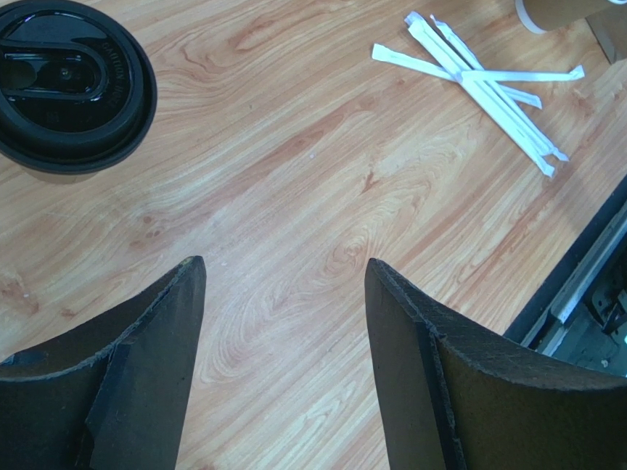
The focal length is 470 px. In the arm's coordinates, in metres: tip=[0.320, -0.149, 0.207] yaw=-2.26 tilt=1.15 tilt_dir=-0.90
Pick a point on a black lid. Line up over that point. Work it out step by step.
Black lid: at (56, 77)
Going straight down, the gripper lands at: (167, 300)
Offset right in the image ~ -0.078 m
Offset up in the image ~ 0.096 m
Image right, in the arm's axes = (cos(yaw), sin(yaw)) = (cos(-2.26), sin(-2.26)) = (-0.636, -0.772)
Image up, in the arm's axes = (-sin(yaw), cos(yaw)) = (0.772, -0.636)
Move = offset right * image right + offset up * image up = -0.078 * (-0.636, -0.772) + 0.096 * (0.772, -0.636) = (0.124, -0.001) m
Goal = tip + move = (0.320, -0.149) + (0.124, -0.001) = (0.444, -0.150) m
Length of the move = sqrt(0.124**2 + (-0.001)**2) = 0.124 m
Already lined up (within 0.02 m)? 0.124 >= 0.02, so no
